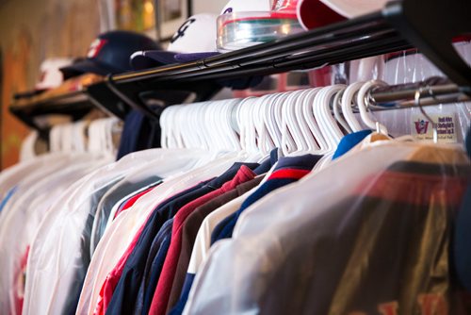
Any idea how far the paper tag at (428, 129) is from the spot at pixel (69, 267)? Answer in a sentence.
The actual distance between the paper tag at (428, 129) and the spot at pixel (69, 267) is close to 0.76 meters.
Between the navy baseball cap at (110, 54) and the spot at pixel (385, 148), which is further from where the shot was taken? Answer in a sentence.
Of the spot at pixel (385, 148) and the navy baseball cap at (110, 54), the one farther from the camera is the navy baseball cap at (110, 54).
what is distance between the spot at pixel (462, 119) and the navy baseball cap at (110, 54)
Answer in a sentence.
The distance of the spot at pixel (462, 119) from the navy baseball cap at (110, 54) is about 0.96 meters.
Estimate the real-world distance between the white plastic hanger at (327, 116) and the spot at pixel (385, 148). Answer in a sentence.
Measured point to point, the white plastic hanger at (327, 116) and the spot at pixel (385, 148) are 0.20 meters apart.
What's the distance to the white plastic hanger at (327, 116) from the camera position? Answer in a sentence.
The scene depth at the white plastic hanger at (327, 116) is 1.40 meters.
From the camera, how far is the paper tag? Answer in a sentence.
The paper tag has a depth from the camera of 1.53 meters.
